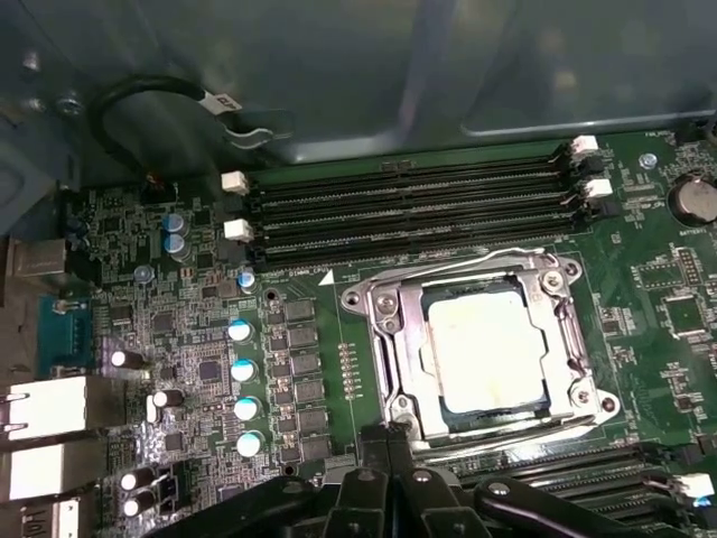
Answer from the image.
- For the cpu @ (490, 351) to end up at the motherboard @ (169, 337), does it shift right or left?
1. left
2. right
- 1
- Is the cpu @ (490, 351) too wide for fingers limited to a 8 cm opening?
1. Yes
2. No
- 2
